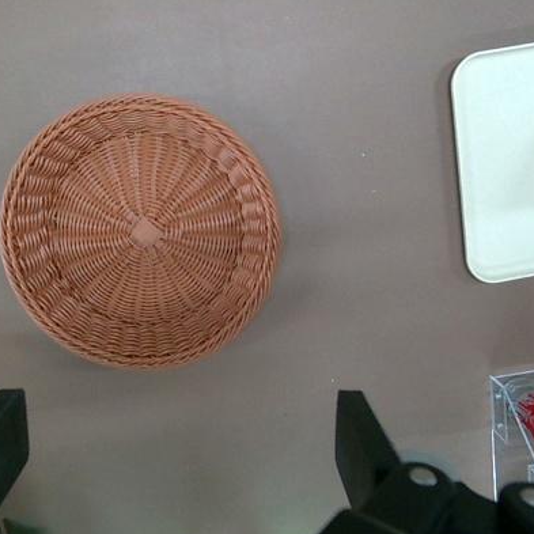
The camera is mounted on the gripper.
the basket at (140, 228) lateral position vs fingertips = left 0.080 metres
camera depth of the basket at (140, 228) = 0.592 metres
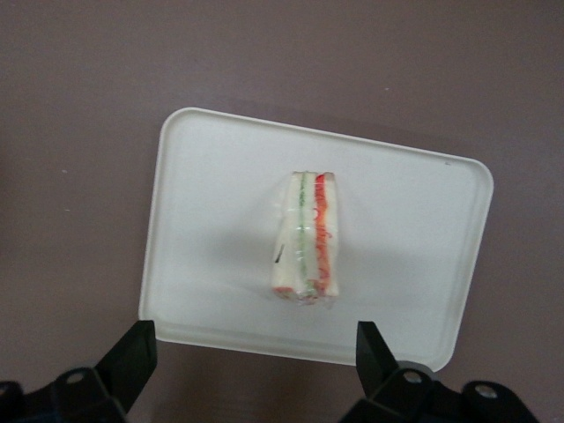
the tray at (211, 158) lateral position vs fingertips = left 0.066 metres
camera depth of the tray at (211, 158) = 0.375 metres
